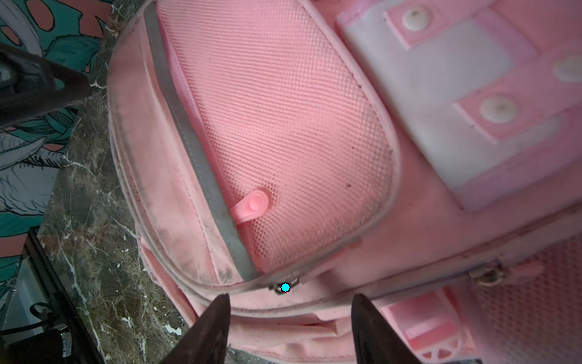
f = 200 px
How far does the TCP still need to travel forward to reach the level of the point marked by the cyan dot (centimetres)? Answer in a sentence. The point marked by the cyan dot is 1.6 centimetres ahead.
